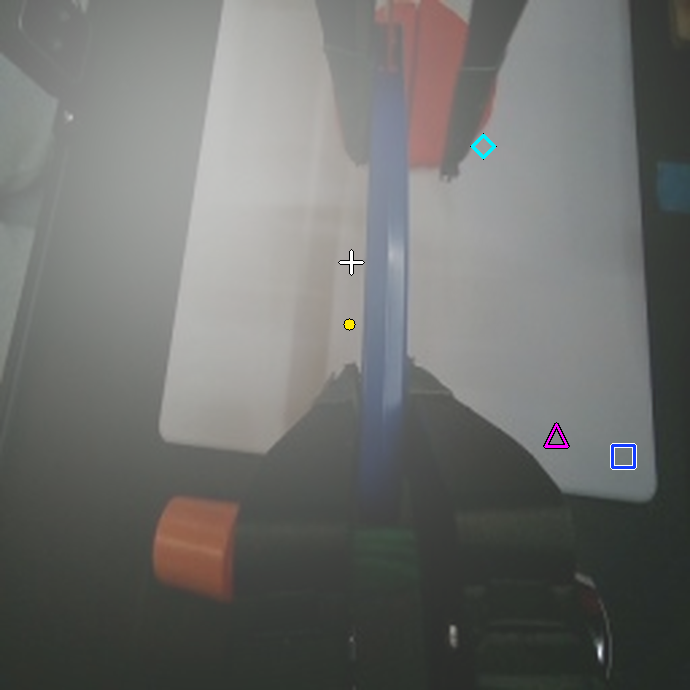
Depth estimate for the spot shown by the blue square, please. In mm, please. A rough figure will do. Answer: about 209 mm
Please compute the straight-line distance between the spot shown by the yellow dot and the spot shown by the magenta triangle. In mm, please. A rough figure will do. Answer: about 116 mm
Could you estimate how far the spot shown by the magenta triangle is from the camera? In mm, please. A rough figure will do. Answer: about 212 mm
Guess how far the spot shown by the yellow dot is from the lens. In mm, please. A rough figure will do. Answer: about 237 mm
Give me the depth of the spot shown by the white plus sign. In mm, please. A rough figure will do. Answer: about 244 mm
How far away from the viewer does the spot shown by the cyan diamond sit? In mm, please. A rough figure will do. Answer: about 250 mm
